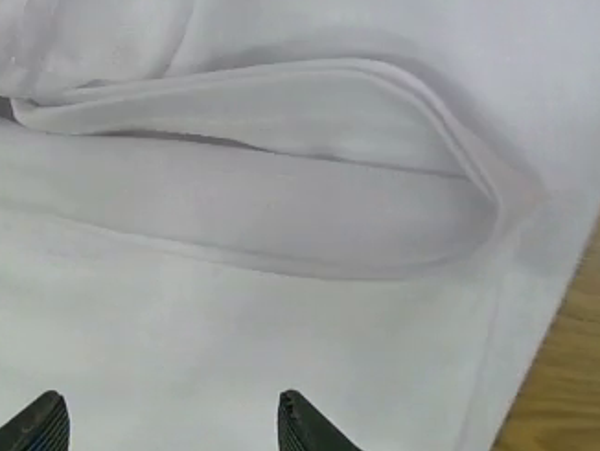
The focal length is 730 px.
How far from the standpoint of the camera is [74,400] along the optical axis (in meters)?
0.236

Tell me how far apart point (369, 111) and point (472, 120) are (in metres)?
0.025

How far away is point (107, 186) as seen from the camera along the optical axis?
0.640 feet

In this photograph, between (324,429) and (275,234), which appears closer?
(324,429)

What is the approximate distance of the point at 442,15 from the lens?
0.177 metres

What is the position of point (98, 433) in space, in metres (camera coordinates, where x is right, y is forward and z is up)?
(-0.070, 0.239, -0.072)

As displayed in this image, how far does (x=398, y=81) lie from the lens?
0.578 feet

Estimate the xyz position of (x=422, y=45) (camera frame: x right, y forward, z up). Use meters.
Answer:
(0.028, 0.180, 0.042)

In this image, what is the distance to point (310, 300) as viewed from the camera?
0.701 ft

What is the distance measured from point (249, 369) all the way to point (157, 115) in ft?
0.288

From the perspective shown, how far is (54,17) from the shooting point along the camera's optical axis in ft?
0.561

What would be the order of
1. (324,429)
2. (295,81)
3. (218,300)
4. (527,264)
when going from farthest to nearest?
(218,300) > (527,264) > (295,81) > (324,429)

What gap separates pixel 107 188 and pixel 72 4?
0.048 m

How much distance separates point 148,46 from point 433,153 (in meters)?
0.075

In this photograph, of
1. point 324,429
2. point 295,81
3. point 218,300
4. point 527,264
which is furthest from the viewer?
point 218,300

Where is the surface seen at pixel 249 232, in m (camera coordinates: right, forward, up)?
(-0.014, 0.199, -0.002)

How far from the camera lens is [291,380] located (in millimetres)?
225

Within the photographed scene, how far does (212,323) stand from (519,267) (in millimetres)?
90

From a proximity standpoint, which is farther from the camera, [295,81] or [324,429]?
[295,81]

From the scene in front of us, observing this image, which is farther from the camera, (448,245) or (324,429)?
(448,245)

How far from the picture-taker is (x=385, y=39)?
7.12 inches

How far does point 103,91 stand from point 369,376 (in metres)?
0.112

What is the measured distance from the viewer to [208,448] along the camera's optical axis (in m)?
0.237
